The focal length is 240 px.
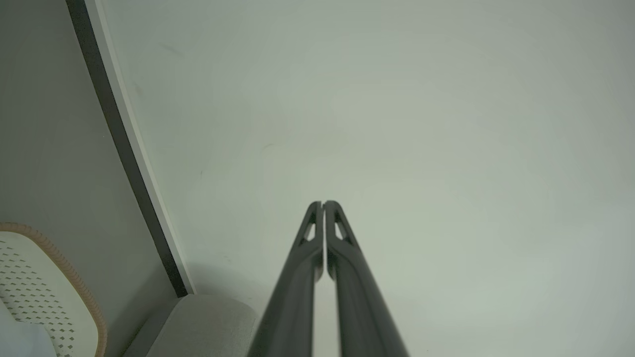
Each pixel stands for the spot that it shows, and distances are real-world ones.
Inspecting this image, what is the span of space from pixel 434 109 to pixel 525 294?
0.76 metres

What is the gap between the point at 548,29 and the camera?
450mm

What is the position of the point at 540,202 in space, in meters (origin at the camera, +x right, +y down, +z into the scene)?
(0.600, 0.037, 0.630)

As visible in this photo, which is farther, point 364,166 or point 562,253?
point 562,253

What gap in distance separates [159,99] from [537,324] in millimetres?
1434

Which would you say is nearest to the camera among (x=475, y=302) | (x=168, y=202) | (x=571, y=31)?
(x=571, y=31)

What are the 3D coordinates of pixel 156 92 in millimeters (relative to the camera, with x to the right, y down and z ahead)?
(-361, -215, 528)

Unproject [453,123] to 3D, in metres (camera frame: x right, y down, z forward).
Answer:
(0.308, -0.150, 0.546)

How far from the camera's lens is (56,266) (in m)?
0.32

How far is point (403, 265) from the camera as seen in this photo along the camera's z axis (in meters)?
0.75

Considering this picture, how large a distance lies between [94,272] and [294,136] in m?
0.55

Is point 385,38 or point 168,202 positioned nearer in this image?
point 385,38

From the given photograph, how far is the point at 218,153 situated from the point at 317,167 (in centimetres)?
24.7

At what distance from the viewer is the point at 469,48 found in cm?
47.4

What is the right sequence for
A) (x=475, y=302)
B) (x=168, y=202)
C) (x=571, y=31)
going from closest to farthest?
(x=571, y=31), (x=168, y=202), (x=475, y=302)

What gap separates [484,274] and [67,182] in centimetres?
111.6

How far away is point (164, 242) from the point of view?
72.4 cm

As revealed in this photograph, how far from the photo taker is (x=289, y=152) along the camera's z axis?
58.9 centimetres

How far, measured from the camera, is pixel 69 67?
45.5 cm

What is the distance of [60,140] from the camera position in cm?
44.6

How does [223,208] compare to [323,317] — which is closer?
[223,208]

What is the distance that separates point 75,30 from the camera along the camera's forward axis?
18.01 inches

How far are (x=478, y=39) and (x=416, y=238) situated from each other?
502 mm
